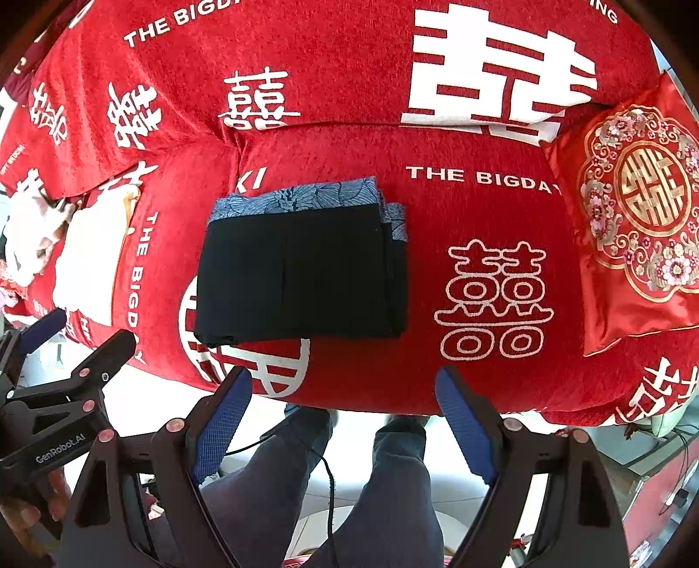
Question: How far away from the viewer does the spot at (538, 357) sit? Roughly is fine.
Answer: 31 cm

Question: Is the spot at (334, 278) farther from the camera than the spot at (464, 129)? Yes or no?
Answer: no

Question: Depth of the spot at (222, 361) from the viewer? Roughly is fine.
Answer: 41 cm

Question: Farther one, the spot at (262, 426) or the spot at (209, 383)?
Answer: the spot at (262, 426)

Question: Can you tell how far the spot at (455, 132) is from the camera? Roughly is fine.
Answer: 39 cm

